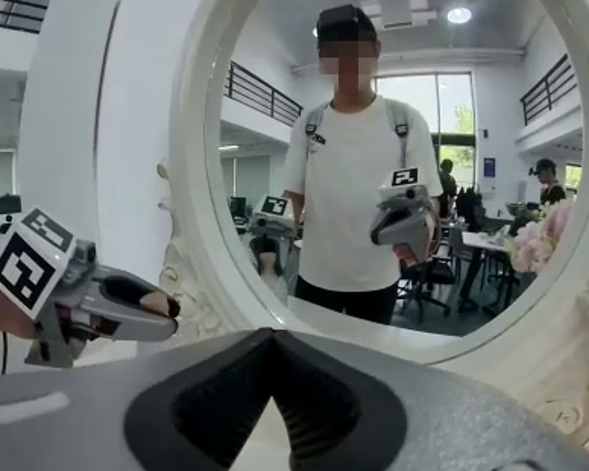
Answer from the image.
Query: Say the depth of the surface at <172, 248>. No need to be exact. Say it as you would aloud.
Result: Three hundred thirty-eight millimetres.
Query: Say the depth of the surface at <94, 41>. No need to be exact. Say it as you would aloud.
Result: Four hundred fifty-seven millimetres.
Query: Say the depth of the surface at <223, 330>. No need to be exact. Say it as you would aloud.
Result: Two hundred ninety-four millimetres.
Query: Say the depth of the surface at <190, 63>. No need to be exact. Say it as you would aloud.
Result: Two hundred fifty-six millimetres.
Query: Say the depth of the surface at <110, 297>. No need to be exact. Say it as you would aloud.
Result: One hundred eighty-nine millimetres.
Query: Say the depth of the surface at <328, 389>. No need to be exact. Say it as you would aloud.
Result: Sixty-six millimetres.
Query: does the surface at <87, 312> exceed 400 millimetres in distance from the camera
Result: Nope.
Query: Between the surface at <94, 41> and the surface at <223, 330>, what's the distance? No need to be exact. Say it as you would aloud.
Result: Nine hundred ninety-four millimetres.
